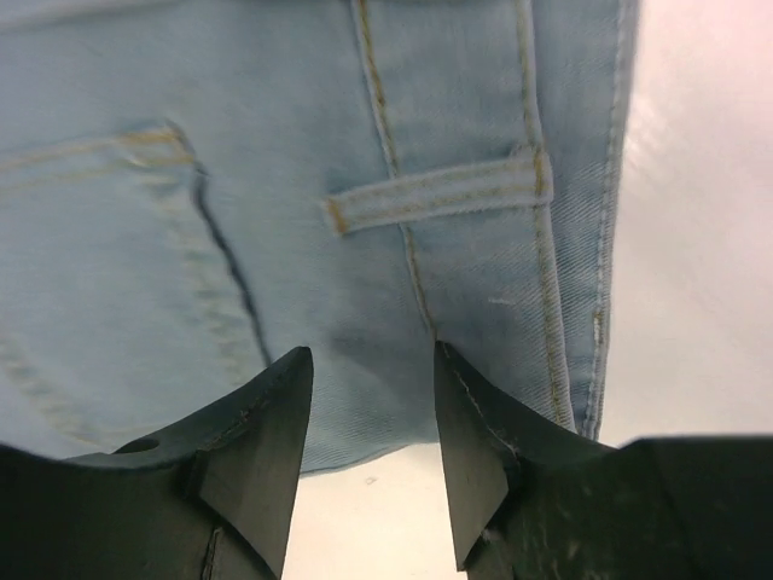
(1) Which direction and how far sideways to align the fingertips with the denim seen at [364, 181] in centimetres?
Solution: Left by 0.2cm.
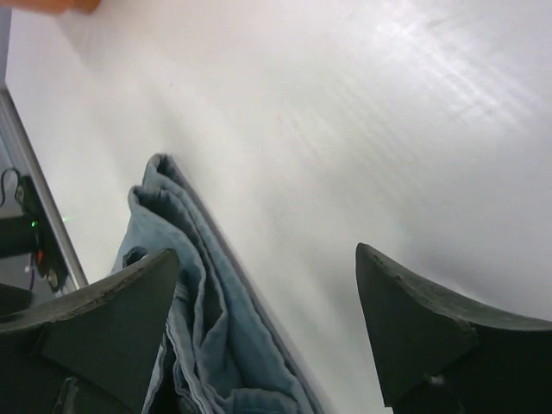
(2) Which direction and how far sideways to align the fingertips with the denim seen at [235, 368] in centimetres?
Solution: Left by 2.5cm.
